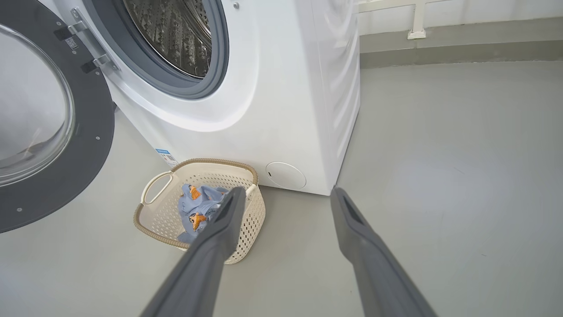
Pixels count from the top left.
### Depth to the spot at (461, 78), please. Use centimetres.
Close to 75.8 cm.

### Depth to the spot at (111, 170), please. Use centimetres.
Close to 94.4 cm.

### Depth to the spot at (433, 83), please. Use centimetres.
Close to 77.8 cm.

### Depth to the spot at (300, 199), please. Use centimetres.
Close to 56.5 cm.

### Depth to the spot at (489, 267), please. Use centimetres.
Close to 35.4 cm.

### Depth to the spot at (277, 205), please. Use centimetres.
Close to 57.1 cm.

